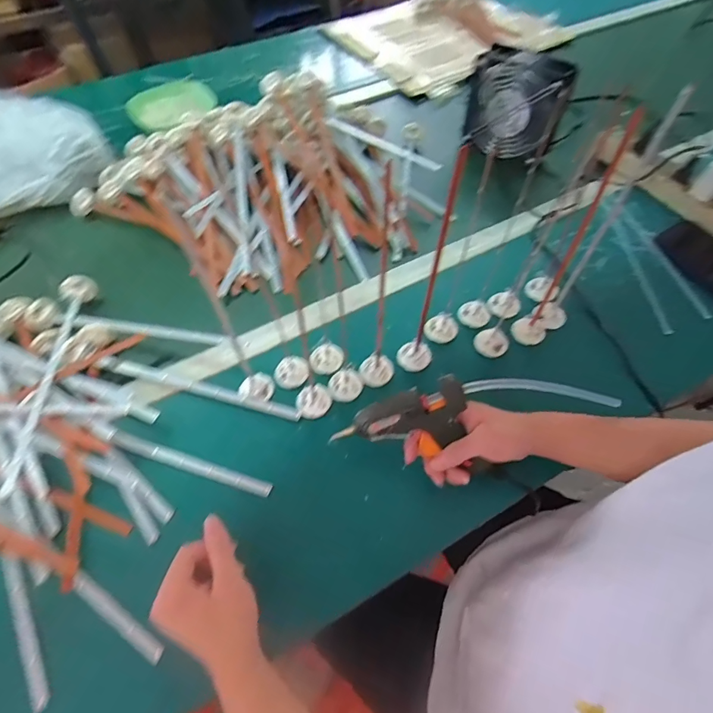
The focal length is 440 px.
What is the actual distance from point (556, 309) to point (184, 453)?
19.40 inches

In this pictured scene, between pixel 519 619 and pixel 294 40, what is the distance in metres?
1.307

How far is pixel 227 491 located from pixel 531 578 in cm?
31.4

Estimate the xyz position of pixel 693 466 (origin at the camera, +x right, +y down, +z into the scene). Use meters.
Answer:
(0.245, 0.080, 0.319)

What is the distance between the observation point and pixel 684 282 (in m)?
0.651

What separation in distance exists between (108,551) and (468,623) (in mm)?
377

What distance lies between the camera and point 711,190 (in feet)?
2.208

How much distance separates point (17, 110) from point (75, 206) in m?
0.168

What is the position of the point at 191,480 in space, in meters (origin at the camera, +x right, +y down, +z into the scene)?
(-0.177, 0.133, 0.471)

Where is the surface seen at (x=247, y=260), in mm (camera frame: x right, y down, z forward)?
(-157, -138, 636)

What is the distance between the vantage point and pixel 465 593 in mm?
506

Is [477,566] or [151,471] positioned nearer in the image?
[151,471]

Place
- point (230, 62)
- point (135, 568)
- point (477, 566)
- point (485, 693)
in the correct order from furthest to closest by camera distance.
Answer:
point (230, 62) > point (477, 566) > point (135, 568) > point (485, 693)

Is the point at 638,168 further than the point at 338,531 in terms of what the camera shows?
Yes

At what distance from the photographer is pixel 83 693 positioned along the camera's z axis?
454mm

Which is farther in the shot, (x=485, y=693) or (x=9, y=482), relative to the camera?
(x=9, y=482)

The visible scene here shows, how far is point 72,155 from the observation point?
0.685 m

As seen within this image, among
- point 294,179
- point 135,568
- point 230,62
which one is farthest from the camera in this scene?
point 230,62

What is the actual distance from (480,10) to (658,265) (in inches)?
37.12

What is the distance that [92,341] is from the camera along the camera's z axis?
54.6 cm

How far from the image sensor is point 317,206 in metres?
0.682

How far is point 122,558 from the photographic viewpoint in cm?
43.5

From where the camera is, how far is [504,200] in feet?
2.835
